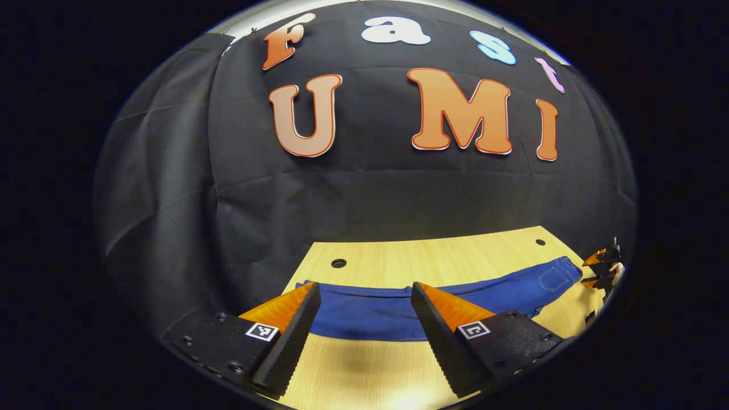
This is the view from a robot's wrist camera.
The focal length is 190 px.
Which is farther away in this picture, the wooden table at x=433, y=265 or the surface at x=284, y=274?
the surface at x=284, y=274
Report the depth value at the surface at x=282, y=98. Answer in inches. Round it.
~19 inches
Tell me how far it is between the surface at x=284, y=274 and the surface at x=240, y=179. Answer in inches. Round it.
~20 inches
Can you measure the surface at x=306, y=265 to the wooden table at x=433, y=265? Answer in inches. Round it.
~18 inches
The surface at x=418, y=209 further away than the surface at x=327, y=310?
yes
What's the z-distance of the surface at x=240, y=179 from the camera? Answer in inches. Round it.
~23 inches
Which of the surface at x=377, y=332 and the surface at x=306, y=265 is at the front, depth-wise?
the surface at x=377, y=332
